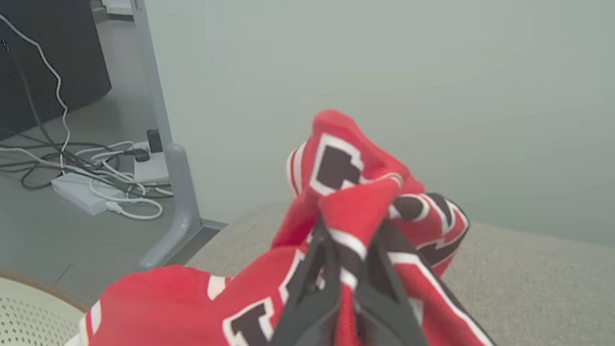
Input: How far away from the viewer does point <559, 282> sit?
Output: Approx. 30.0 centimetres.
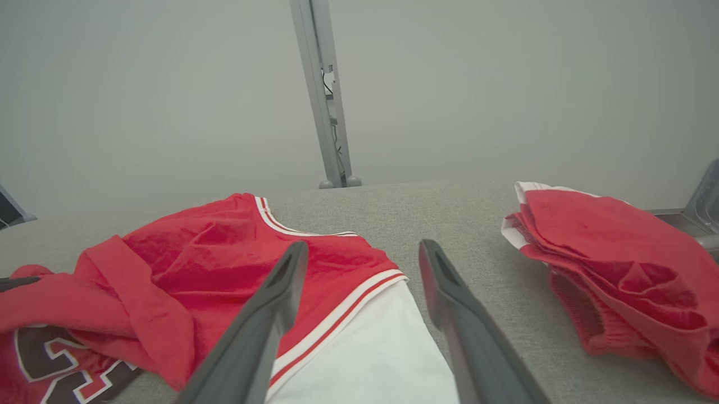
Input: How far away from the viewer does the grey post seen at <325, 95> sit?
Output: Approx. 62.2 centimetres.
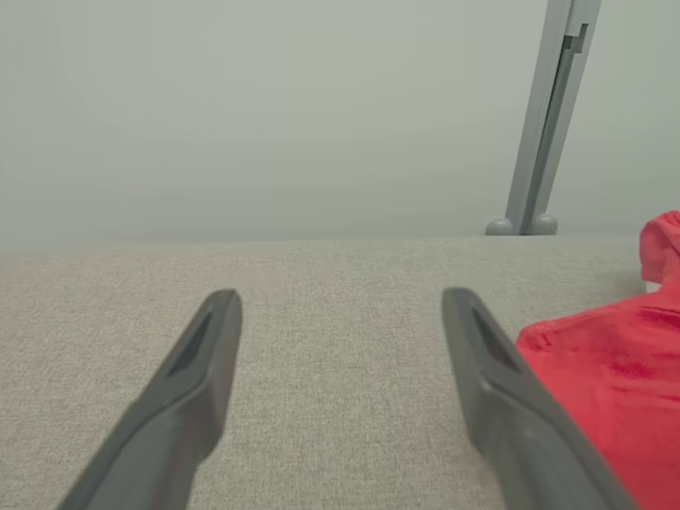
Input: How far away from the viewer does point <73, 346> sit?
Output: Approx. 30.1 centimetres.
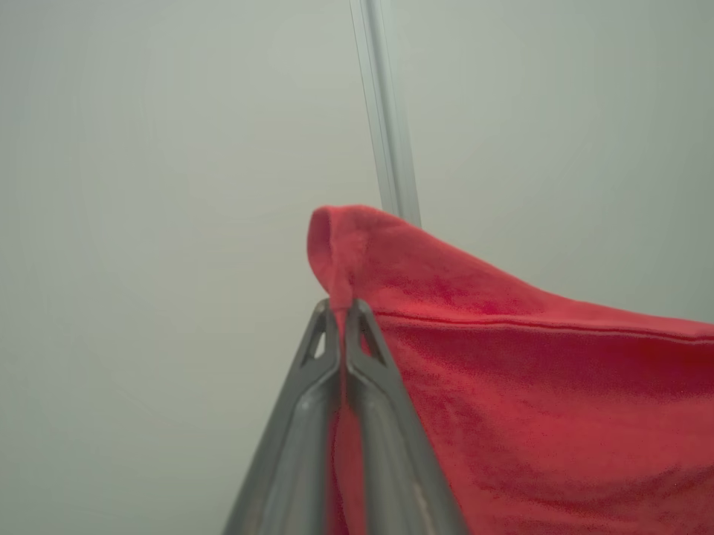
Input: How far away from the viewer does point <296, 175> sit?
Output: Approx. 54.6 centimetres.
